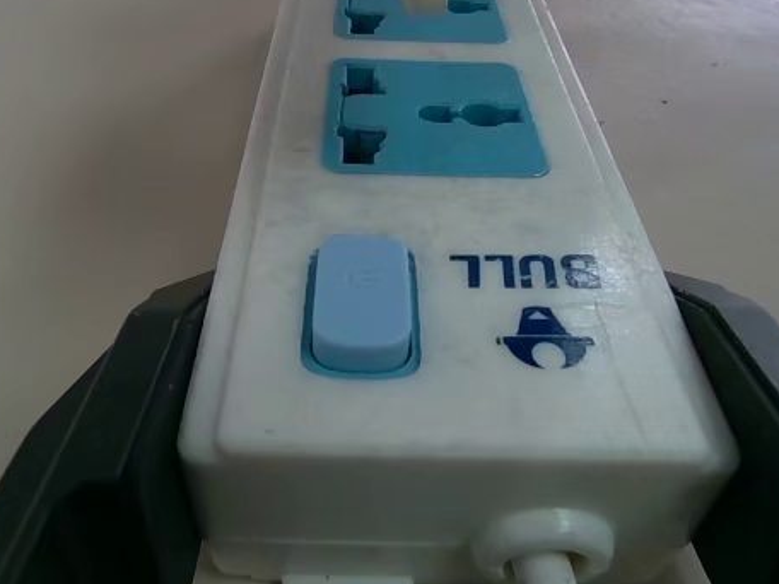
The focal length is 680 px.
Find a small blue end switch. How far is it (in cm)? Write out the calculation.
Pixel: (363, 297)
Endpoints: (310, 304), (414, 304)
Span in the image = 414 − 310 = 104 px
Real span ≈ 1.1 cm
Distance from the camera = focal length × real span / span in the image = 680 × 1.1 / 104 = 7.2 cm
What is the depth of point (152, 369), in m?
0.07
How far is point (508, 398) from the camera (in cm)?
6.9
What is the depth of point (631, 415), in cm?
6.8
